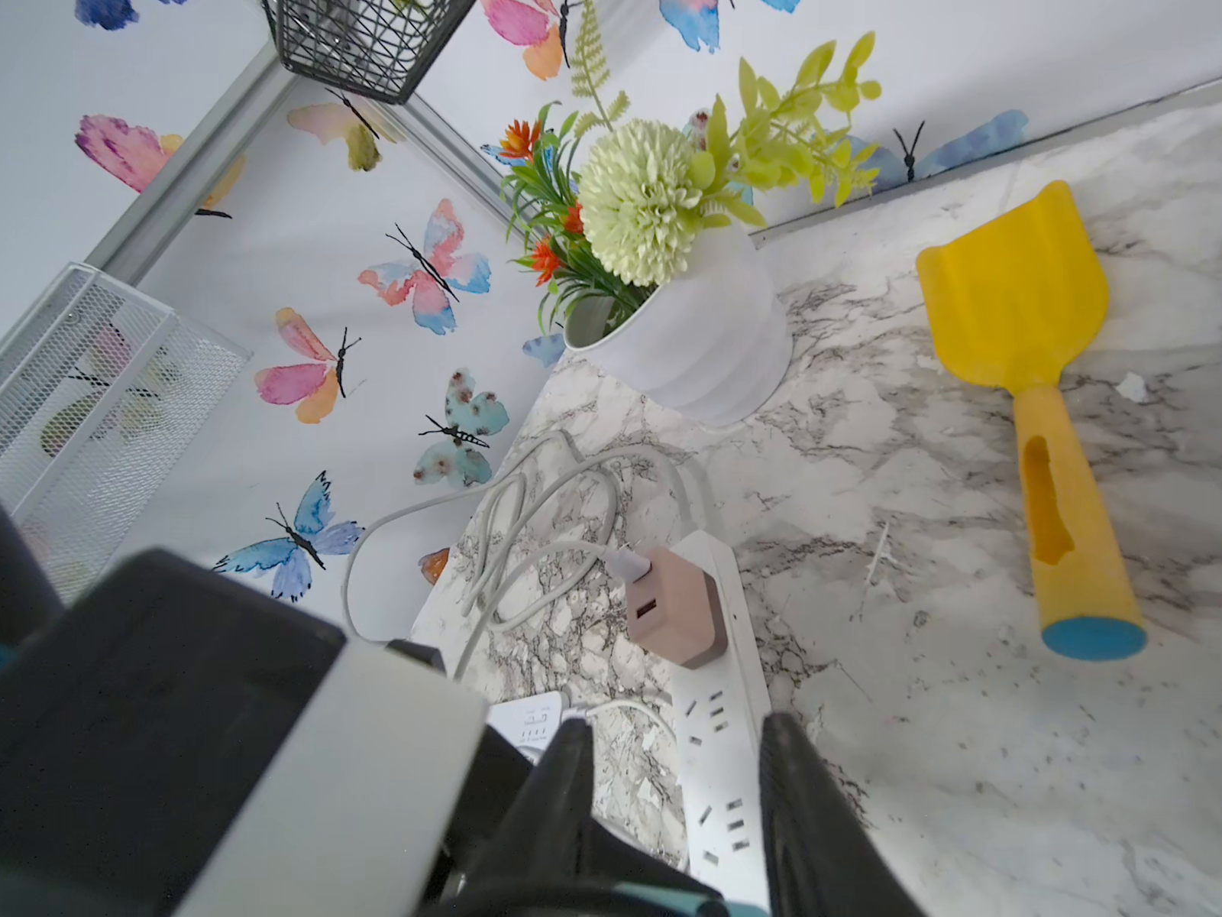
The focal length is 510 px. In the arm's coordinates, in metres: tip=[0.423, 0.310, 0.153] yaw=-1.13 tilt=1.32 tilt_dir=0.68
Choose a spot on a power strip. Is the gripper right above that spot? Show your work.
Power strip: at (718, 715)
Going straight down, the gripper lands at: (665, 748)
Error right in the image ≈ -0.075 m, ignoring height (the point only appears right of the landing spot because of the viewpoint)
Error up in the image ≈ 0.052 m
Image right, in the arm's axes = (cos(yaw), sin(yaw)) = (cos(-1.13), sin(-1.13)) = (0.427, -0.904)
Image up, in the arm's axes = (-sin(yaw), cos(yaw)) = (0.904, 0.427)
Move = error right * image right + error up * image up = -0.075 * (0.427, -0.904) + 0.052 * (0.904, 0.427) = (0.015, 0.090) m
Goal = tip + move = (0.423, 0.310) + (0.015, 0.090) = (0.438, 0.400) m
Distance to move = sqrt(0.015^2 + 0.090^2) = 0.091 m
Lined up (within 0.02 m)? 0.091 >= 0.02, so no
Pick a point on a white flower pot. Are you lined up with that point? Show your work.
White flower pot: at (687, 342)
Going straight down, the gripper lands at: (665, 748)
Error right in the image ≈ -0.036 m, ignoring height (the point only appears right of the landing spot because of the viewpoint)
Error up in the image ≈ 0.215 m
Image right, in the arm's axes = (cos(yaw), sin(yaw)) = (cos(-1.13), sin(-1.13)) = (0.427, -0.904)
Image up, in the arm's axes = (-sin(yaw), cos(yaw)) = (0.904, 0.427)
Move = error right * image right + error up * image up = -0.036 * (0.427, -0.904) + 0.215 * (0.904, 0.427) = (0.179, 0.124) m
Goal = tip + move = (0.423, 0.310) + (0.179, 0.124) = (0.602, 0.434) m
Distance to move = sqrt(0.179^2 + 0.124^2) = 0.218 m
Lined up (within 0.02 m)? 0.218 >= 0.02, so no
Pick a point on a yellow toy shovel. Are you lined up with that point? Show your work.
Yellow toy shovel: at (1036, 382)
Going straight down, the gripper lands at: (665, 748)
Error right in the image ≈ 0.095 m
Error up in the image ≈ 0.144 m
Image right, in the arm's axes = (cos(yaw), sin(yaw)) = (cos(-1.13), sin(-1.13)) = (0.427, -0.904)
Image up, in the arm's axes = (-sin(yaw), cos(yaw)) = (0.904, 0.427)
Move = error right * image right + error up * image up = 0.095 * (0.427, -0.904) + 0.144 * (0.904, 0.427) = (0.171, -0.024) m
Goal = tip + move = (0.423, 0.310) + (0.171, -0.024) = (0.594, 0.286) m
Distance to move = sqrt(0.171^2 + (-0.024)^2) = 0.173 m
Lined up (within 0.02 m)? 0.173 >= 0.02, so no
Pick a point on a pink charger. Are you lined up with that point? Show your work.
Pink charger: at (675, 607)
Going straight down, the gripper lands at: (665, 748)
Error right in the image ≈ -0.066 m
Error up in the image ≈ 0.082 m
Image right, in the arm's axes = (cos(yaw), sin(yaw)) = (cos(-1.13), sin(-1.13)) = (0.427, -0.904)
Image up, in the arm's axes = (-sin(yaw), cos(yaw)) = (0.904, 0.427)
Move = error right * image right + error up * image up = -0.066 * (0.427, -0.904) + 0.082 * (0.904, 0.427) = (0.046, 0.095) m
Goal = tip + move = (0.423, 0.310) + (0.046, 0.095) = (0.469, 0.405) m
Distance to move = sqrt(0.046^2 + 0.095^2) = 0.106 m
Lined up (within 0.02 m)? 0.106 >= 0.02, so no
